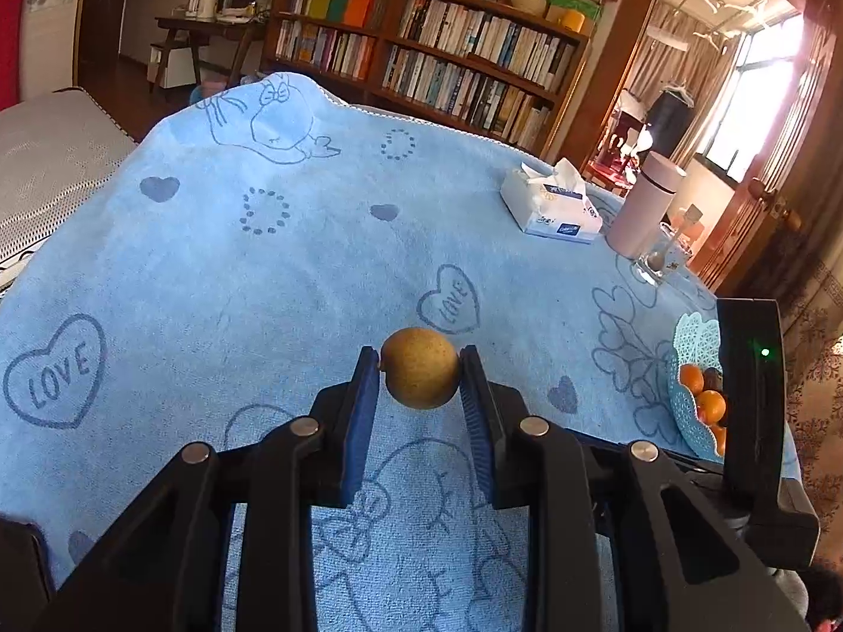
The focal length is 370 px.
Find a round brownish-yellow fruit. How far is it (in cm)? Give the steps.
Position in the image: (417, 358)
Endpoints: (419, 327), (419, 409)
Size in the image = 409 - 327 = 82 px
Physical size ~ 2.8 cm
Depth = focal length * physical size / size in the image = 370 * 2.8 / 82 = 12.6 cm
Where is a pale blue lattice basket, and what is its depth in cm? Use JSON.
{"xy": [695, 342], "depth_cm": 34.0}
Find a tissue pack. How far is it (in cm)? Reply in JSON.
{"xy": [546, 210], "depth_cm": 43.2}
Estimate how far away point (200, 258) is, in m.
0.240
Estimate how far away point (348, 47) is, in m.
1.552
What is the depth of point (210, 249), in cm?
25.2
